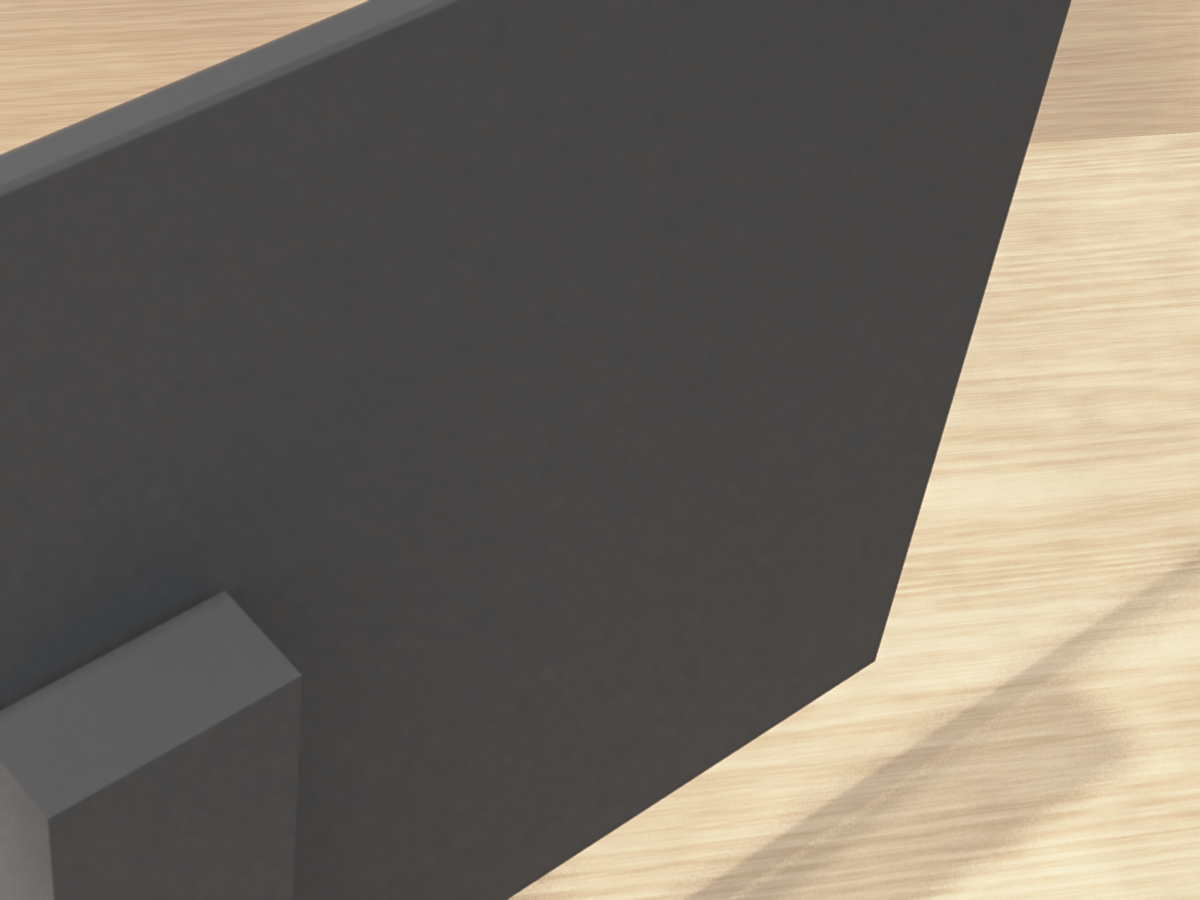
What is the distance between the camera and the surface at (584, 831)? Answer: 0.702 m
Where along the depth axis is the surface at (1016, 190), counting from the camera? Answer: 1.045 m
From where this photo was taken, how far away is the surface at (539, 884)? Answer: 0.804 m
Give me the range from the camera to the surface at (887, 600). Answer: 0.741 m
